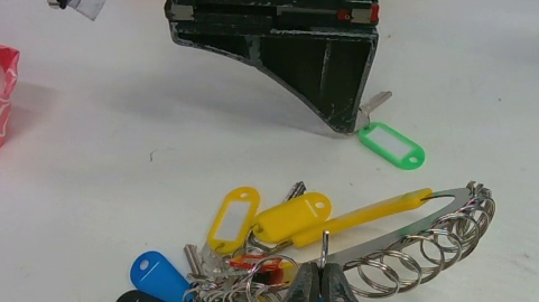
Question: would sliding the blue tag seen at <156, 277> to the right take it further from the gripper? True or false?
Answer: False

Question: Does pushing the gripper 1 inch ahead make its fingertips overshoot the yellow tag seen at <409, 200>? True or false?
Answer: False

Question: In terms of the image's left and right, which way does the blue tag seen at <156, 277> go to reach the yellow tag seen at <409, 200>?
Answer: Right

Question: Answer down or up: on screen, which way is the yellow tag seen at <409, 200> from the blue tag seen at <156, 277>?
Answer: Up

